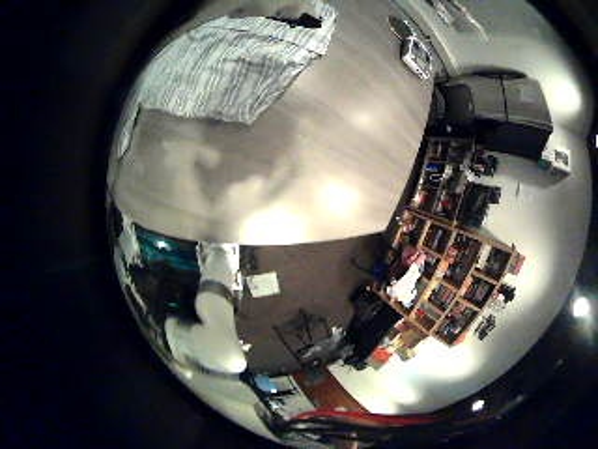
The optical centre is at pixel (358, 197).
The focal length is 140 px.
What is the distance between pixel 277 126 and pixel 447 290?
2.223m

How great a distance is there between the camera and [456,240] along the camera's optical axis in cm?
157.3

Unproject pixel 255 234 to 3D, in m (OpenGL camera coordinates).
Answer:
(-0.239, -0.085, -0.271)

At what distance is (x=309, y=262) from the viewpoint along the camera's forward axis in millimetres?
1286

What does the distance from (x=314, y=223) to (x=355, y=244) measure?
1362 mm

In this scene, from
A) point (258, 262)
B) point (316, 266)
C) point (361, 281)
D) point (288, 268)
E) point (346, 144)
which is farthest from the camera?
point (361, 281)

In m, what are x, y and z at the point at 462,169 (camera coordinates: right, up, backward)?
(1.273, 0.348, -1.459)

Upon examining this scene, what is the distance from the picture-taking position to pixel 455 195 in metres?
1.709

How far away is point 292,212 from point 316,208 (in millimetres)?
63

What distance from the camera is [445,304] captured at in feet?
4.589

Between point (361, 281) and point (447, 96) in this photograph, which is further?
point (361, 281)

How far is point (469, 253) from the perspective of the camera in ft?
4.658

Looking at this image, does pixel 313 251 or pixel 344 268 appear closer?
pixel 313 251

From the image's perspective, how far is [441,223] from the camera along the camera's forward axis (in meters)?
1.653

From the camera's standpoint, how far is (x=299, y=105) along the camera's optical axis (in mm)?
262

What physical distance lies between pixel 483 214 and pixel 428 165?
40.04 inches

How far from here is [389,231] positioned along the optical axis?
199.0cm

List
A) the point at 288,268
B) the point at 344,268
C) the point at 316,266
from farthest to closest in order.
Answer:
the point at 344,268
the point at 316,266
the point at 288,268

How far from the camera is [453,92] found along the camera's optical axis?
3.322ft

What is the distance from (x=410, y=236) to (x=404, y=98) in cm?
195.2

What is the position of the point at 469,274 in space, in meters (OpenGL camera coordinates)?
(1.284, -0.881, -1.214)

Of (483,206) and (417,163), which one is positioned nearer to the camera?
(483,206)

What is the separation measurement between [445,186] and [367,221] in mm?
1739
